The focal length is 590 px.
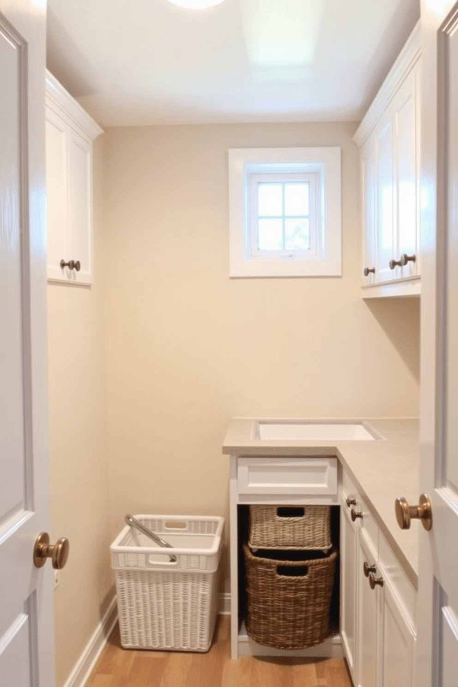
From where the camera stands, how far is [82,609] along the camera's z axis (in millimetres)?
2377

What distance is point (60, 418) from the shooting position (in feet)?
7.13

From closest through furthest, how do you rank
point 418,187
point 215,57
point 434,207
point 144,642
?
1. point 434,207
2. point 418,187
3. point 215,57
4. point 144,642

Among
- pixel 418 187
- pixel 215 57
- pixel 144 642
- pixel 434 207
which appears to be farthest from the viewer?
pixel 144 642

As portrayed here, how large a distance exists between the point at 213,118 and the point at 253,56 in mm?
672

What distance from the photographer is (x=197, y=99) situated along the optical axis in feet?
8.32

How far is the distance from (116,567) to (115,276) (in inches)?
53.0

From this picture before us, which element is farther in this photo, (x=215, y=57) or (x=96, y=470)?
(x=96, y=470)

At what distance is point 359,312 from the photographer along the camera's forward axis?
113 inches

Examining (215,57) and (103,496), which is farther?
(103,496)

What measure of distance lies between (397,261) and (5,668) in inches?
66.0

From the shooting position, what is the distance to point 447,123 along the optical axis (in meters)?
0.89

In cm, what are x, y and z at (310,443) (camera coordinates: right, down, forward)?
(33, 40, 235)

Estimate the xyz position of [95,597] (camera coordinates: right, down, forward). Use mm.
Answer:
(-586, 1114, 2578)

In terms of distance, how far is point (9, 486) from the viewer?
36.9 inches

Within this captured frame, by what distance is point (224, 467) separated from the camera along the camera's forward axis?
290 centimetres

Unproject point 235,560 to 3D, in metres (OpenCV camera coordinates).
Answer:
(0.03, 0.90, 2.43)

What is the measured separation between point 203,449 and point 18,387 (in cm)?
201

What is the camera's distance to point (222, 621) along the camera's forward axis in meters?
2.81

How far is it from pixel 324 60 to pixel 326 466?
155 centimetres

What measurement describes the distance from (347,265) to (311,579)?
1439mm

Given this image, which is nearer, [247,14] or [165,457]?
[247,14]

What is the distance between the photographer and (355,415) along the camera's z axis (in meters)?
2.88
